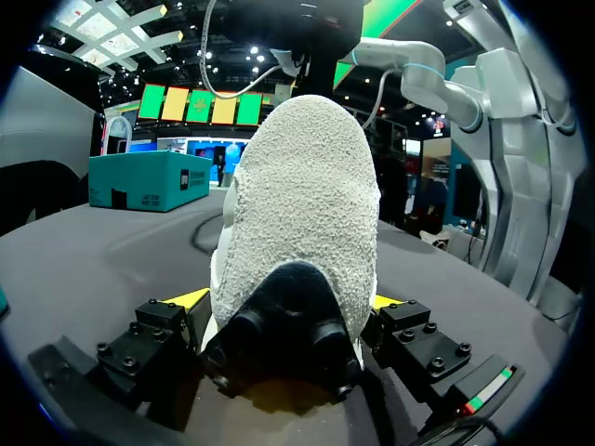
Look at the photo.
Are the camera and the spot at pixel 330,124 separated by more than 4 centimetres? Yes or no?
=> yes
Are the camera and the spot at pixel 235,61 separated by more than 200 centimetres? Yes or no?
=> yes
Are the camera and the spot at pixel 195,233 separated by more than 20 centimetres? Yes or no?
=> yes
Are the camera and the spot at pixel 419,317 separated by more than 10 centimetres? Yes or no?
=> no
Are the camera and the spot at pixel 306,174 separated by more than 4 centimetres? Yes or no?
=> yes
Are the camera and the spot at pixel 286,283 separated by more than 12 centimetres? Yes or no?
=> no
